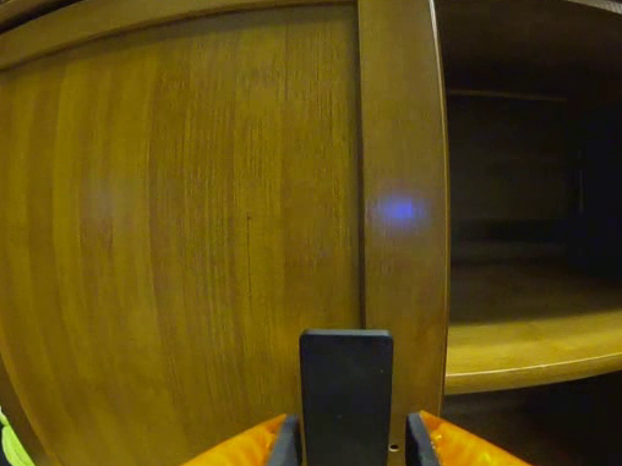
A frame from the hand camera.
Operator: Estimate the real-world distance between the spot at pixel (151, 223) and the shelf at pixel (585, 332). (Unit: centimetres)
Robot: 24.8
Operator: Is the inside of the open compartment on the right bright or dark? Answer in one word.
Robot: Dark
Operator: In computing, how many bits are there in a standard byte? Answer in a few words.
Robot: Eight bits
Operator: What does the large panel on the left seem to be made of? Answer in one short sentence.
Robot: It seems to be made of wood.
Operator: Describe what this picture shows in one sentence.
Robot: A gripper with orange parts is in front of a brown cabinet, with a black rectangular object between its fingers and open shelves to the right.
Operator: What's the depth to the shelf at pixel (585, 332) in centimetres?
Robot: 18.8
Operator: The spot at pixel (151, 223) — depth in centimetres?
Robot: 16.2
